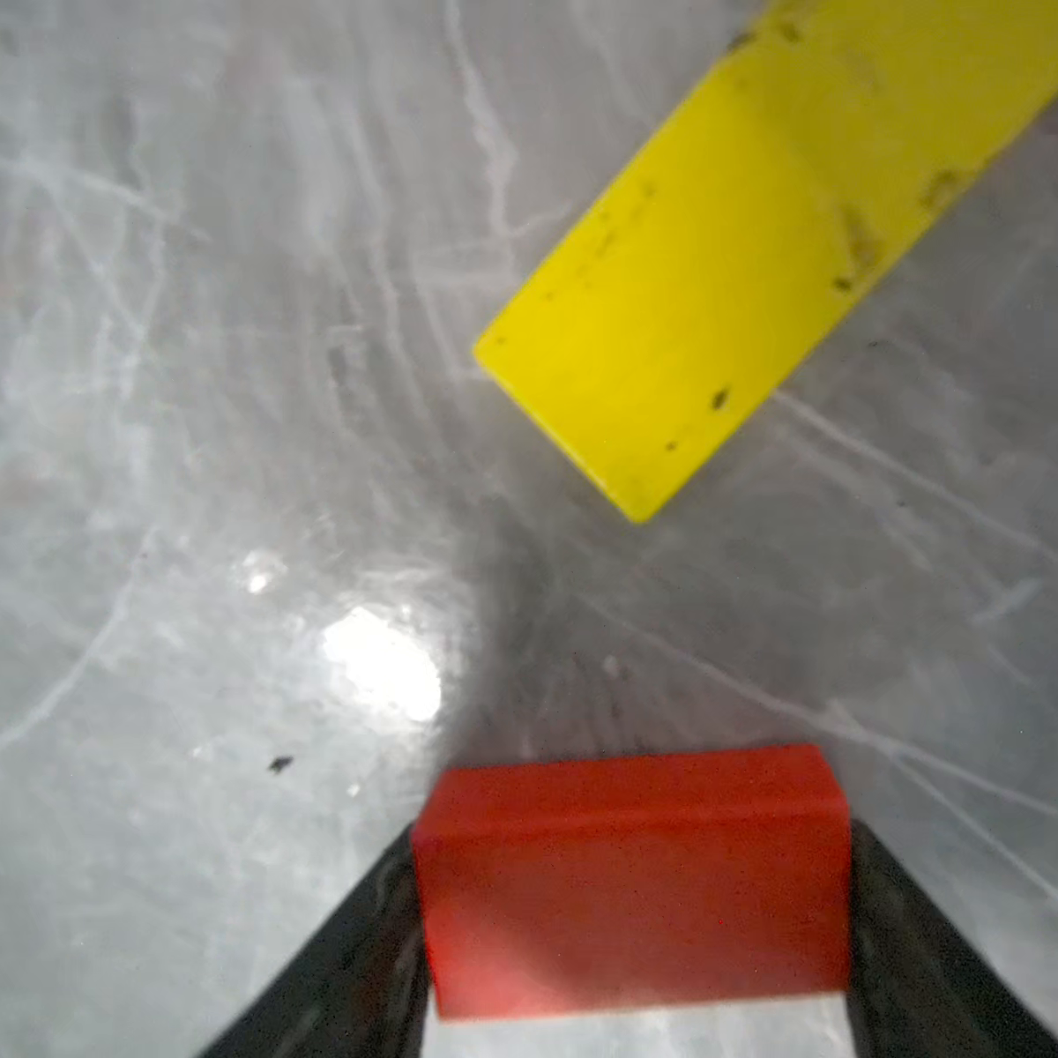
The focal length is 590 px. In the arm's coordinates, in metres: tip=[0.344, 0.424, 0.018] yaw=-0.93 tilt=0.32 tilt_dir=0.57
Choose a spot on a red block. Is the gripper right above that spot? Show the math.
Red block: pixel (630, 917)
Going straight down, the gripper lands at: (613, 857)
Gap right in the picture: about 0.003 m
Gap up in the picture: about 0.002 m
Picture right, in the arm's axes = (cos(yaw), sin(yaw)) = (cos(-0.93), sin(-0.93)) = (0.598, -0.802)
Picture up, in the arm's axes = (-sin(yaw), cos(yaw)) = (0.802, 0.598)
Move = gap right * picture right + gap up * picture up = 0.003 * (0.598, -0.802) + 0.002 * (0.802, 0.598) = (0.003, -0.001) m
New position = tip + move = (0.344, 0.424) + (0.003, -0.001) = (0.347, 0.423) m
Length of the move = sqrt(0.003^2 + (-0.001)^2) = 0.003 m
Lined up (within 0.02 m)? 0.003 < 0.02, so yes
